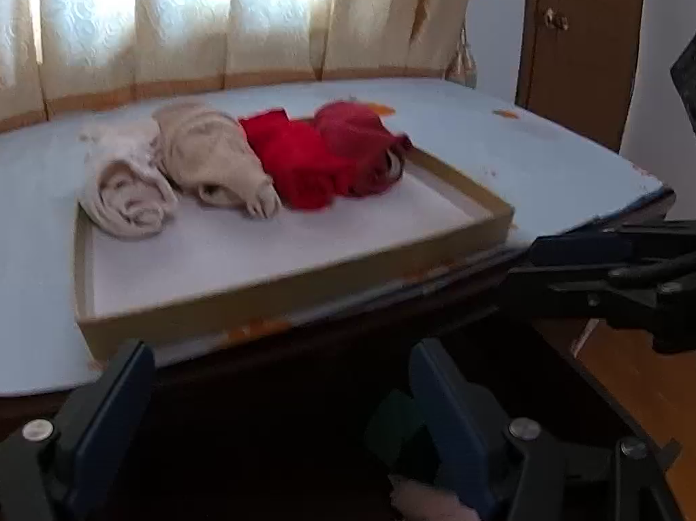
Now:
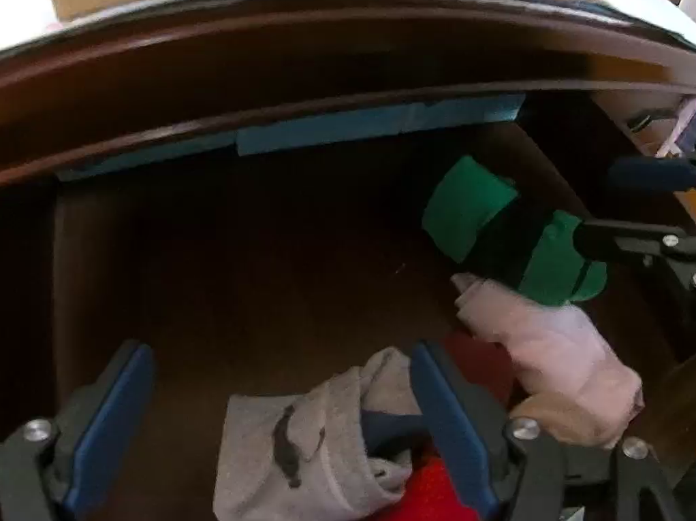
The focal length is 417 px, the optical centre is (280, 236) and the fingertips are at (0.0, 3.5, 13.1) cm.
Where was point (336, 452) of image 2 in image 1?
out of view
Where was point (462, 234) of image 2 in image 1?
[391, 446]
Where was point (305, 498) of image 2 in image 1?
out of view
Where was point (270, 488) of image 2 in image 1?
out of view
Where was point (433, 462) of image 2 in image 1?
out of view
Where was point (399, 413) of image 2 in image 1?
out of view
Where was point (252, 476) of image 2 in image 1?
out of view
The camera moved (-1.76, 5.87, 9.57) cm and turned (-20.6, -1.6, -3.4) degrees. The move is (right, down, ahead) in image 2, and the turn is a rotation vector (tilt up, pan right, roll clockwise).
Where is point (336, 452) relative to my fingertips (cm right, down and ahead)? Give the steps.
Same point in image 1: out of view, so can't triangulate
Estimated depth: about 13.2 cm
Right of the camera: about 2.0 cm
Down from the camera: about 7.6 cm
From the fingertips = (right, down, depth) - fingertips = (2.0, 7.6, 13.2) - (0.0, 3.5, 13.1) = (2.0, 4.1, 0.1) cm
Between the fingers? no
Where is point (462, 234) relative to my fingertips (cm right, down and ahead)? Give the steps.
Same point in image 1: (391, 446)
Lens distortion: significant, but it mostly cancels in the depth
Corrected for the turn = (391, 446) rotated by (20.6, 1.6, 3.4) degrees = (384, 287)
Disparity in x = 384 - 462 = -78 px
Pixels from centre = 384 - 280 = 104 px
Depth = (focal length * move right - pixels from centre * move ahead) / disparity = (417 * (-1.76) - 104 * 9.57) / (-78) = (-733.92 - 995.28) / (-78) = -1729.2 / (-78) = 22.2 cm
Right of the camera: about 10.4 cm
Down from the camera: about -0.1 cm
From the fingertips = (right, down, depth) - fingertips = (10.4, -0.1, 22.2) - (0.0, 3.5, 13.1) = (10.4, -3.6, 9.1) cm
Between the fingers? no
